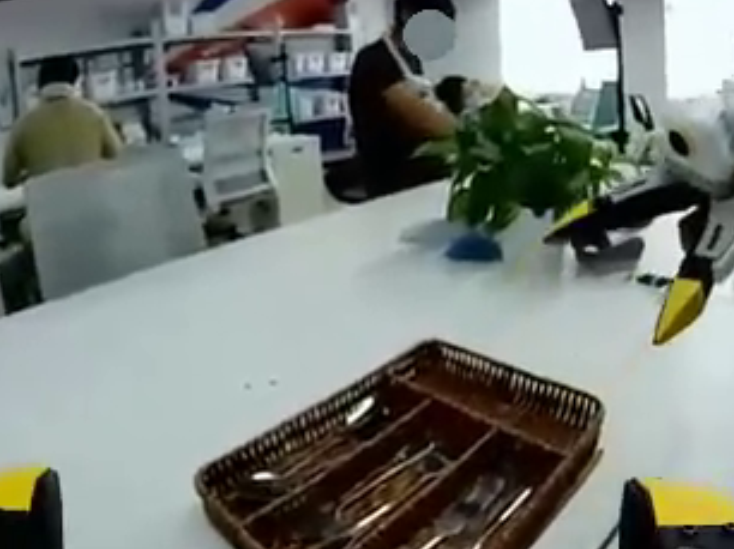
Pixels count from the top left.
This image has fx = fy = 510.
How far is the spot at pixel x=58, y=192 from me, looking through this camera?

1.091 m

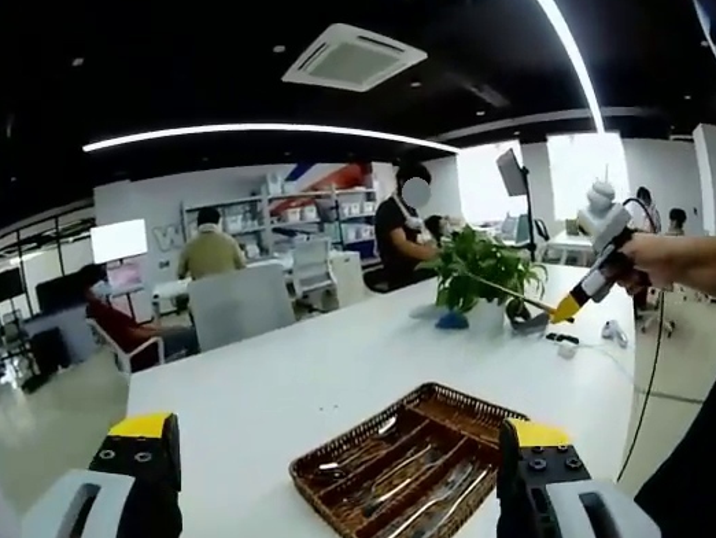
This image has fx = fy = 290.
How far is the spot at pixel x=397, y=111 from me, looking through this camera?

4.116 m

